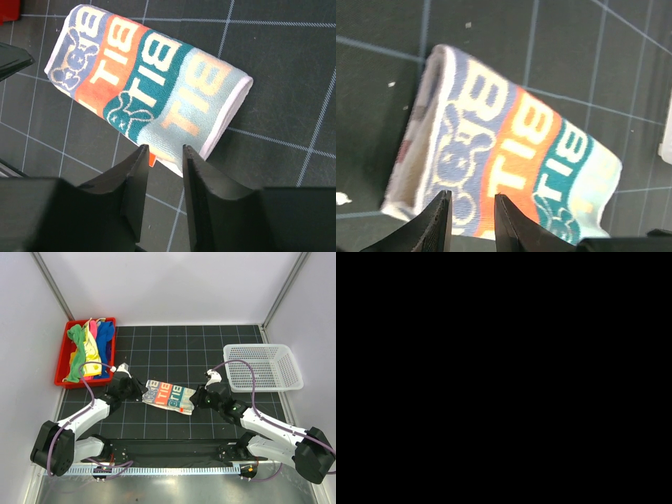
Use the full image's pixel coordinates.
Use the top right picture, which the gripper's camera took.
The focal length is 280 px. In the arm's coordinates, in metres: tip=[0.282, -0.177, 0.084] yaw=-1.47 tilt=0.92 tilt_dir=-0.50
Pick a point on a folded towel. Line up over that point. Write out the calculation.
Folded towel: pixel (499, 155)
Spot straight below the gripper: (431, 183)
Error right in the picture ~ 0.066 m
Error up in the picture ~ 0.012 m
Picture right, in the arm's axes = (cos(yaw), sin(yaw)) = (cos(-1.47), sin(-1.47)) = (0.101, -0.995)
Picture up, in the arm's axes = (-sin(yaw), cos(yaw)) = (0.995, 0.101)
Move = error right * picture right + error up * picture up = 0.066 * (0.101, -0.995) + 0.012 * (0.995, 0.101) = (0.019, -0.064) m
New position = tip + move = (0.282, -0.177) + (0.019, -0.064) = (0.301, -0.241) m
Distance to move = sqrt(0.019**2 + (-0.064)**2) = 0.067 m
Already lined up (within 0.02 m)? 0.067 >= 0.02, so no
